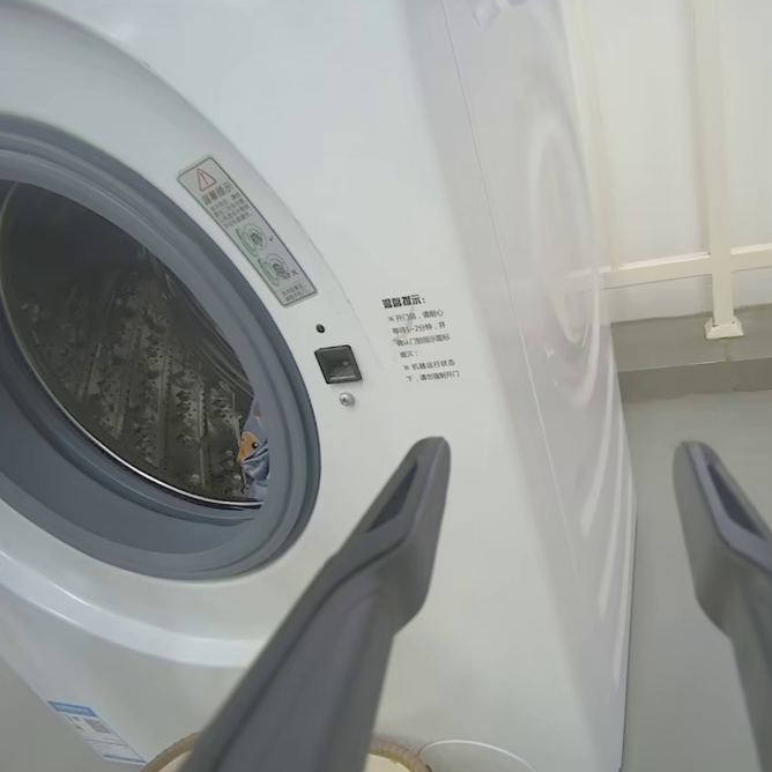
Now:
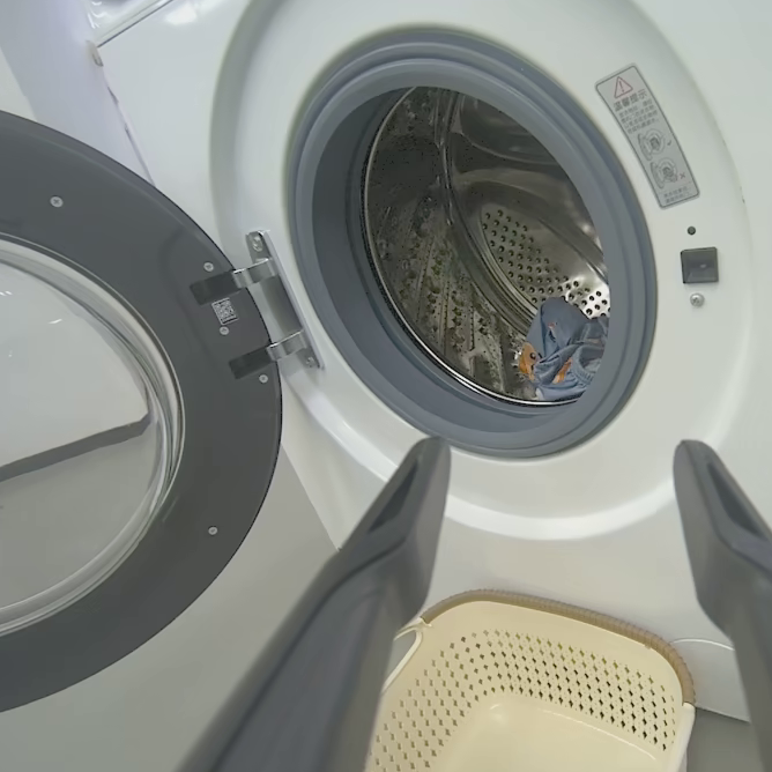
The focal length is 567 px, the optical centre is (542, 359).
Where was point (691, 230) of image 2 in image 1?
[320, 328]
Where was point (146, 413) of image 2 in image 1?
out of view
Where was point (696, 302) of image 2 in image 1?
[346, 401]
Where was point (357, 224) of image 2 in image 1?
out of view
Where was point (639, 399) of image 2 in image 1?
[320, 505]
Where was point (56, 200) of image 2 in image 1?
out of view
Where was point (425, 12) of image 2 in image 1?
out of view
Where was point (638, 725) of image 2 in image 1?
out of view
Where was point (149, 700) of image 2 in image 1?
out of view
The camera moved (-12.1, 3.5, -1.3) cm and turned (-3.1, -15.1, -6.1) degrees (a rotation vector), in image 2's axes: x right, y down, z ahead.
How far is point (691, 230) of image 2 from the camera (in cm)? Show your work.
In image 1: (320, 328)
Lens distortion: small
Corrected for the turn = (320, 328) rotated by (3.1, 15.1, 6.1) degrees = (484, 285)
Disparity in x = 484 − 691 = -207 px
Pixels from centre = 484 − 542 = -58 px
Depth = (focal length × move right − pixels from centre × move ahead) ÷ disparity = (567 × (-12.1) − (-58) × (-1.3)) ÷ (-207) = (-6860.7 − 75.4) ÷ (-207) = -6936.1 ÷ (-207) = 33.5 cm
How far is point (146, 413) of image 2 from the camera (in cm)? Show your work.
In image 1: out of view, so can't triangulate
Estimated depth ≈ 44.4 cm
